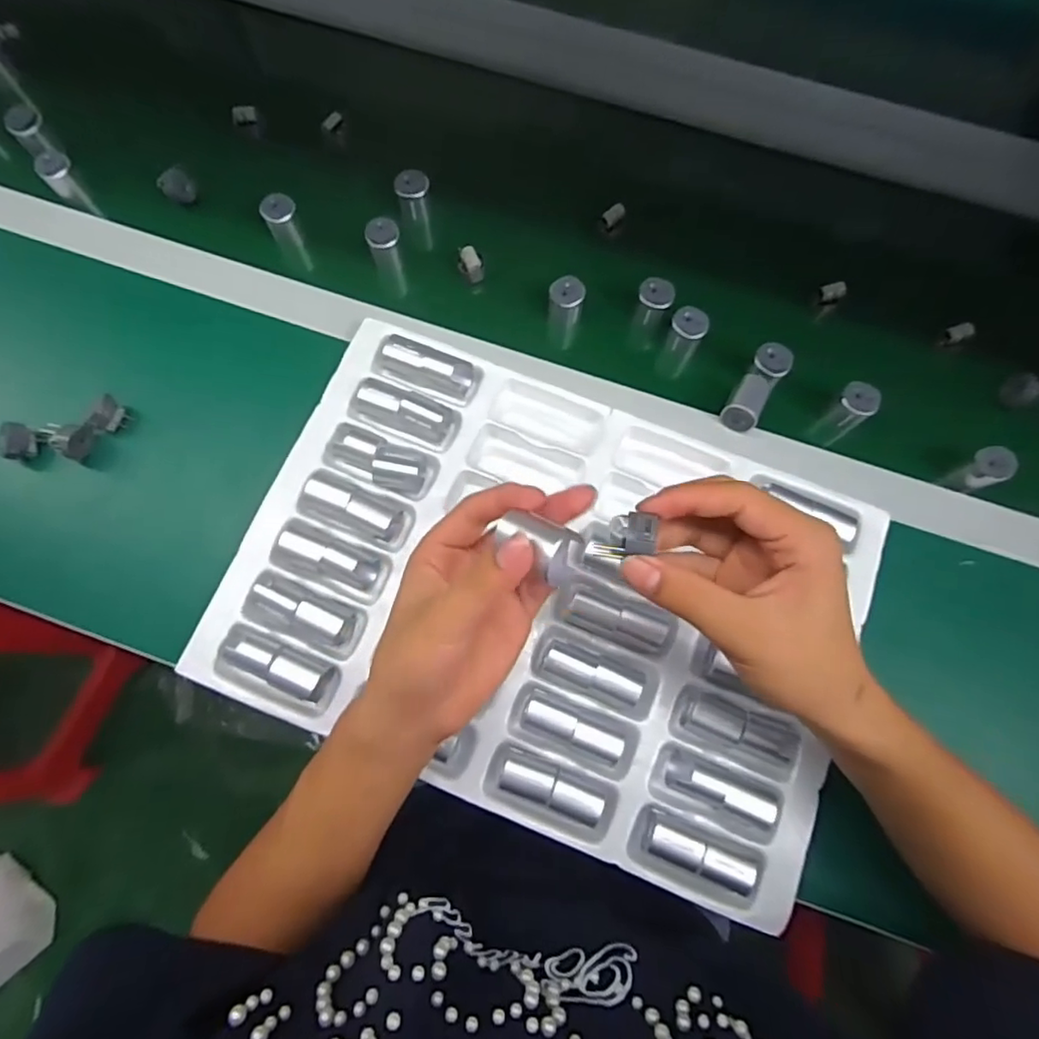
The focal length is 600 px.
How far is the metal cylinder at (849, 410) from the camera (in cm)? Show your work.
Endpoints: (872, 385), (821, 445)
Physical span ≈ 6.9 cm
Span in pixels = √((872 − 821)² + (445 − 385)²) = 79 px
Distance = focal length × physical span ÷ span in pixels = 600 × 6.9 ÷ 79 = 52.4 cm
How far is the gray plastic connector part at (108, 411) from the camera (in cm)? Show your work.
Endpoints: (118, 402), (97, 431)
Physical span ≈ 3.0 cm
Span in pixels = √((118 − 97)² + (431 − 402)²) = 36 px
Distance = focal length × physical span ÷ span in pixels = 600 × 3.0 ÷ 36 = 50.0 cm
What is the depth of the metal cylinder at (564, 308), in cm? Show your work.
Endpoints: (571, 275), (553, 346)
Physical span ≈ 6.7 cm
Span in pixels = √((571 − 553)² + (346 − 275)²) = 73 px
Distance = focal length × physical span ÷ span in pixels = 600 × 6.7 ÷ 73 = 55.1 cm
